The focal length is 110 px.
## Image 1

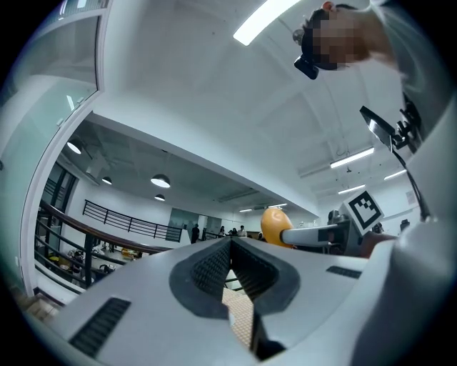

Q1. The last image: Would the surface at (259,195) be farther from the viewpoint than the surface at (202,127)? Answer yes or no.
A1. yes

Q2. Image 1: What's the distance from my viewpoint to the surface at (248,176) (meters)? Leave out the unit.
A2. 1.86

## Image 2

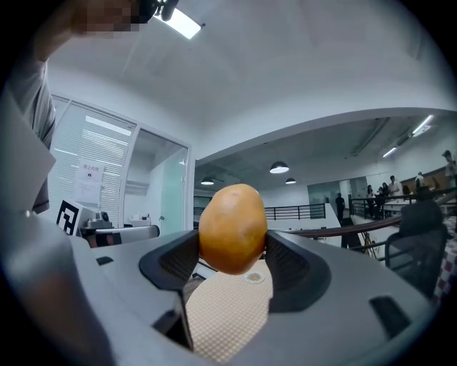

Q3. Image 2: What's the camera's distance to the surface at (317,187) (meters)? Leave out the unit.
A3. 5.37

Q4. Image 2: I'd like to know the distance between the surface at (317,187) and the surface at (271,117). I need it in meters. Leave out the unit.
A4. 6.33

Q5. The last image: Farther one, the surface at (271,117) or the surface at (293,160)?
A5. surface at (293,160)

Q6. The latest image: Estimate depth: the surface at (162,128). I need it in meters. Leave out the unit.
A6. 1.50

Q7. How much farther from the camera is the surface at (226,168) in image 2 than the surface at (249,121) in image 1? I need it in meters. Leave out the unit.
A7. 3.91

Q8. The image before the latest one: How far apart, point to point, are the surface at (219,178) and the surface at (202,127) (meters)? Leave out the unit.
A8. 3.51

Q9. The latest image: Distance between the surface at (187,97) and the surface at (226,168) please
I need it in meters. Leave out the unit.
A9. 4.62

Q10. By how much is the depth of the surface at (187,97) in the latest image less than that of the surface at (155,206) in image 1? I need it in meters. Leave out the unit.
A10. 3.61

